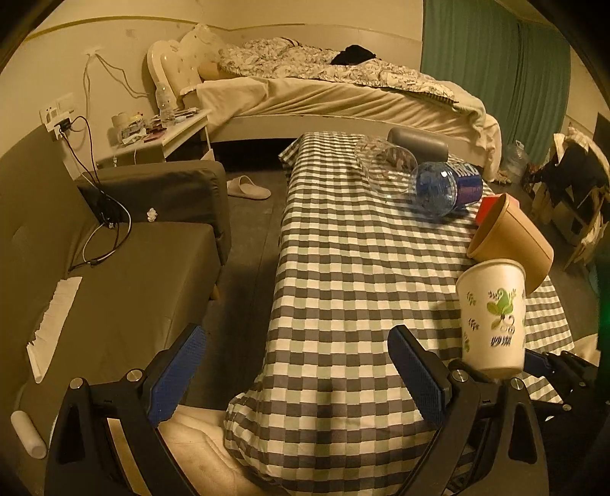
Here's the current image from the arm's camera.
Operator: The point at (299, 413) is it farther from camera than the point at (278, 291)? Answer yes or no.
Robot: no
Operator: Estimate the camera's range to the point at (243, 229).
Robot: approximately 101.1 cm
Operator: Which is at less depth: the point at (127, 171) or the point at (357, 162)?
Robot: the point at (357, 162)
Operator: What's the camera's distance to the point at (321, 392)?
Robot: approximately 14.1 cm
